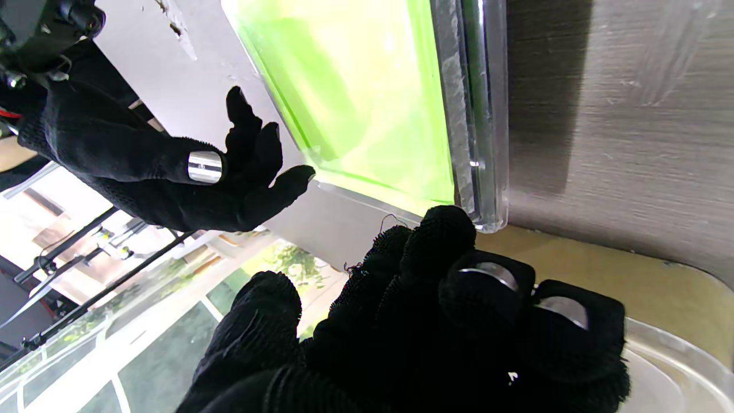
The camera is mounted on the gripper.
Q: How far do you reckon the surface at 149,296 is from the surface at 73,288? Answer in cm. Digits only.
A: 299.3
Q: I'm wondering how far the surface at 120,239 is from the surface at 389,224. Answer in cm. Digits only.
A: 256.6
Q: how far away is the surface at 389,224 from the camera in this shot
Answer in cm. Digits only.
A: 33.8
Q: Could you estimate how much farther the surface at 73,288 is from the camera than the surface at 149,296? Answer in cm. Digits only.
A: 200.1
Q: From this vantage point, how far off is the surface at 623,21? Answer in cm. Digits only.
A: 11.2
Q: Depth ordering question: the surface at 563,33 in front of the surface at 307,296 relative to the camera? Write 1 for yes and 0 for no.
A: 1
